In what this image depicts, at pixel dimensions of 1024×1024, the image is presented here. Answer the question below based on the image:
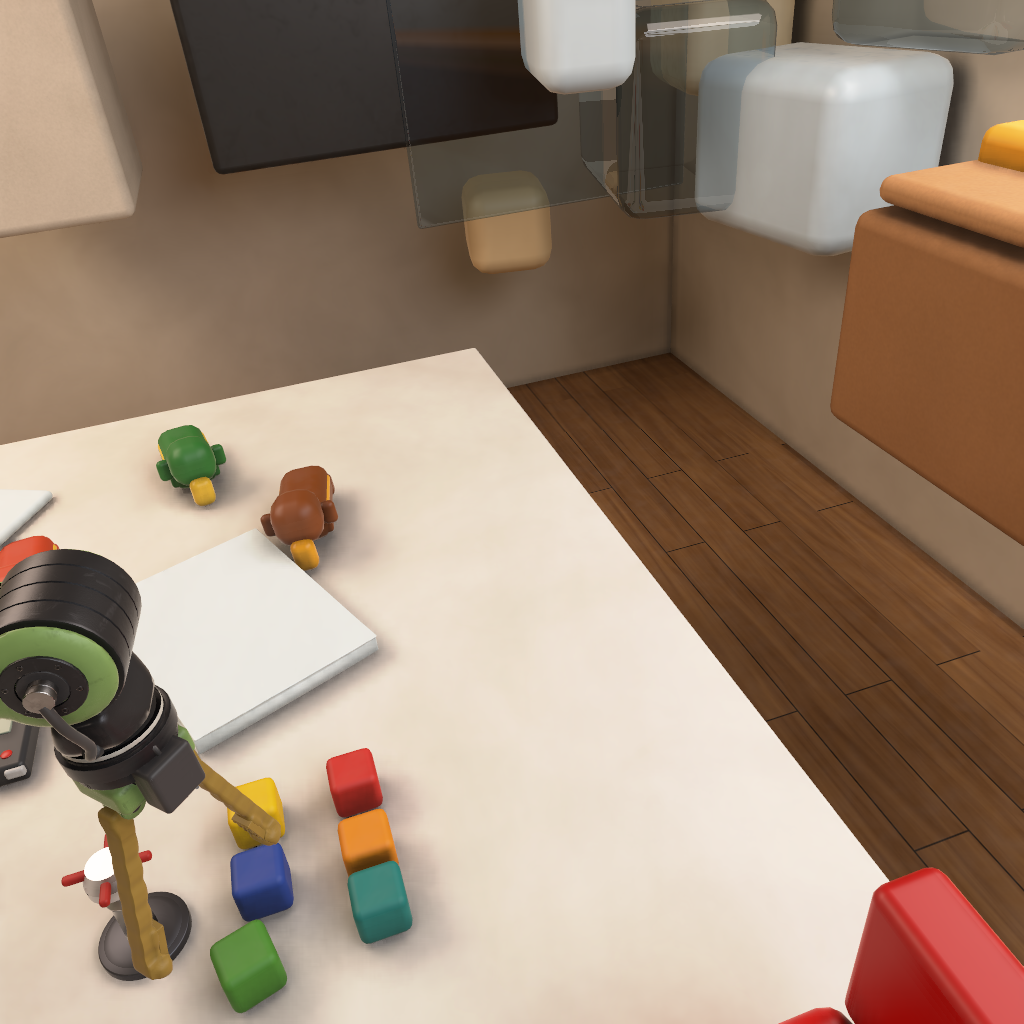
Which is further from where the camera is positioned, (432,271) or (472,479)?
(432,271)

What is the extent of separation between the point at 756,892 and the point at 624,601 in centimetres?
41.9

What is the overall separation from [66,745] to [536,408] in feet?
9.006

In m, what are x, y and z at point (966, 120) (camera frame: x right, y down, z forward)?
(0.969, -0.835, 1.825)

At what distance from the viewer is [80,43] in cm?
177.8

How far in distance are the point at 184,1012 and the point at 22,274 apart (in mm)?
2507

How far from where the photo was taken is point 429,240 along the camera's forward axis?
115.42 inches

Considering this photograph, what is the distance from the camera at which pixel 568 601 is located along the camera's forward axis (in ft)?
3.689

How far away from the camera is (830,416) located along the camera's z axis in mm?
2540

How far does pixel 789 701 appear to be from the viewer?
74.48 inches

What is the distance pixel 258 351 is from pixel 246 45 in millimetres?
1137

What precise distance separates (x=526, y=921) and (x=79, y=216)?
6.041 ft

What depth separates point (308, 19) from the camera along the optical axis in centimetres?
197.8

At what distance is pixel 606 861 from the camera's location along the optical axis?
0.808 meters

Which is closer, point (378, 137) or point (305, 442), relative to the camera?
point (305, 442)

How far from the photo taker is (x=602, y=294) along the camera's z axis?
324.1 cm

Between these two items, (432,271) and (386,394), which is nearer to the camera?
(386,394)

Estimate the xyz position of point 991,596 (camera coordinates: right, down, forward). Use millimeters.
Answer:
(1171, 206, 2090)

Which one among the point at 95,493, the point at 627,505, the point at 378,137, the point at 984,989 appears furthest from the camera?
the point at 627,505

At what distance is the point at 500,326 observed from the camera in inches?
125.11

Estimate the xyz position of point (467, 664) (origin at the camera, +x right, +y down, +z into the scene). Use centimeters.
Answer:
(-5.4, 18.6, 104.2)

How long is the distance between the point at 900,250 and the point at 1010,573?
1144 mm

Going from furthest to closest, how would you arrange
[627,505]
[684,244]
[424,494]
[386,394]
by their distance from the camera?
[684,244]
[627,505]
[386,394]
[424,494]
